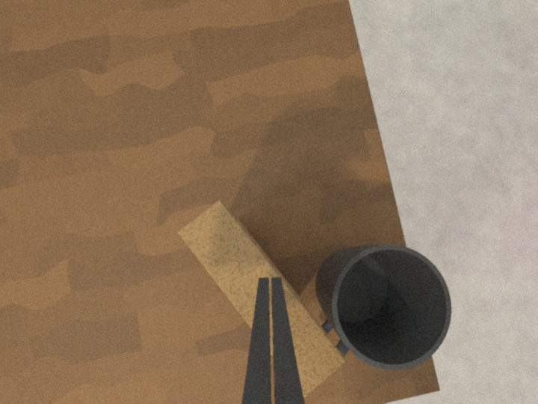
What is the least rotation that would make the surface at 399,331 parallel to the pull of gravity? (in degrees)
around 3 deg
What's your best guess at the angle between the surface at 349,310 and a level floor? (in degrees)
around 0 deg
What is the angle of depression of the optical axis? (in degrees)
around 83 deg
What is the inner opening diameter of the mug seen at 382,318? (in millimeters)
around 87 millimetres
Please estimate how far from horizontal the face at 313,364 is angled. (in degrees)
around 0 deg
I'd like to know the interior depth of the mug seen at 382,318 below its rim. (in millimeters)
around 97 millimetres
